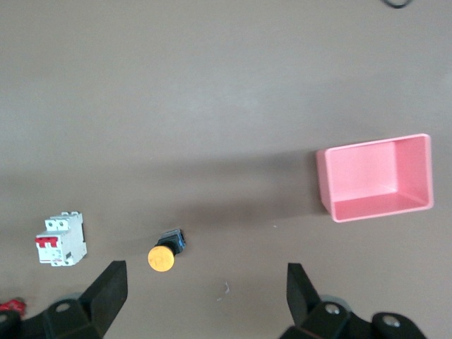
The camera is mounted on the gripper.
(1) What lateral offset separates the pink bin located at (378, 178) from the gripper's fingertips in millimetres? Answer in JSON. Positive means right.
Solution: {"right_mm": 267}
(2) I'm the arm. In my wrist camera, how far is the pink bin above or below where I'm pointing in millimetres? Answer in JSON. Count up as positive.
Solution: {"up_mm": 13}
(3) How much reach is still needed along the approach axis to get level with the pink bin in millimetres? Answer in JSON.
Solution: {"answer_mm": 292}
